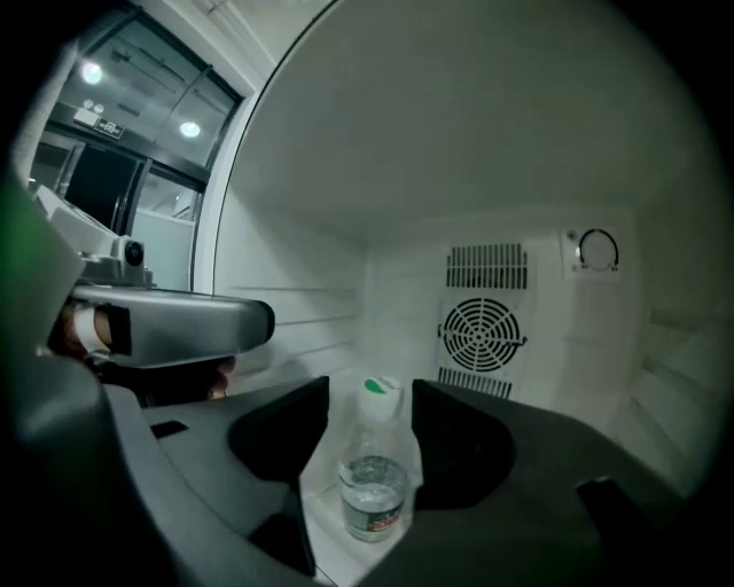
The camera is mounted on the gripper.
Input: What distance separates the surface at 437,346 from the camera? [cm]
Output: 20.3 cm
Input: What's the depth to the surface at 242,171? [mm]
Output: 111 mm
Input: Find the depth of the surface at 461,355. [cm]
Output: 17.5 cm
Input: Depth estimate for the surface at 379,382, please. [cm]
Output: 25.5 cm
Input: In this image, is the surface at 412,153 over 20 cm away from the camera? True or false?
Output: False
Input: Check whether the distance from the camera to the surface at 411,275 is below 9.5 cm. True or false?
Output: False
